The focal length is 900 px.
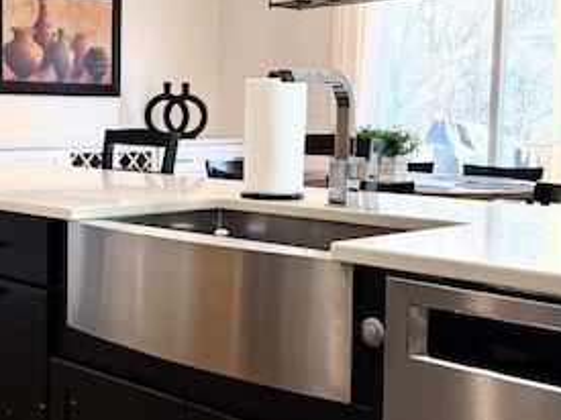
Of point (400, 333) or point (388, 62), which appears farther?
point (388, 62)

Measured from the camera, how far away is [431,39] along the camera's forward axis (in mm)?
5743

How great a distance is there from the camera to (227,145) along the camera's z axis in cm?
603

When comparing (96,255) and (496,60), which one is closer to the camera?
(96,255)

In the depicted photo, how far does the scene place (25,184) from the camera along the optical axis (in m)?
2.47

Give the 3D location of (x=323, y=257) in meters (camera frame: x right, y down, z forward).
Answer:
(0.07, 0.08, 1.51)

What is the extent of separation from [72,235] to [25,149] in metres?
3.14

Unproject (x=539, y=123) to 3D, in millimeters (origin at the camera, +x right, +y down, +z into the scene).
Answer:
(1473, -500, 5345)

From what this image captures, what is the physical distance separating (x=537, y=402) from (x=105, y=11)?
5185mm

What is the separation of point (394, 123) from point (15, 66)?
2424mm

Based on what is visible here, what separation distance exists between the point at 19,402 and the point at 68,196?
1.66 ft

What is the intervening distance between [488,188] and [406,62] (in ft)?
7.09

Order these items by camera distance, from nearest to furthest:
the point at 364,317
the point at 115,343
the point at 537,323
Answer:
the point at 537,323
the point at 364,317
the point at 115,343

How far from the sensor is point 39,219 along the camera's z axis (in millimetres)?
1997

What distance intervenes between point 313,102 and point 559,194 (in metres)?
3.43

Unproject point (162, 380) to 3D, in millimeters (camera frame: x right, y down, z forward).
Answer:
(-237, 339, 1796)

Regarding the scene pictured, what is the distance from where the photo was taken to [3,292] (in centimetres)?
212

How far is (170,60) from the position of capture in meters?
6.44

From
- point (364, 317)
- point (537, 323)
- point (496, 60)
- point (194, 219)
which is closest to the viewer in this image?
point (537, 323)

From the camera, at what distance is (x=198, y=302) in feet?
5.48

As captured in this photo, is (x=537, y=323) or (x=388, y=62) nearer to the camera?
(x=537, y=323)

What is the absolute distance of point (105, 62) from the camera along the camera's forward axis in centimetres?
596

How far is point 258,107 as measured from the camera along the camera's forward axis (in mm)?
2168
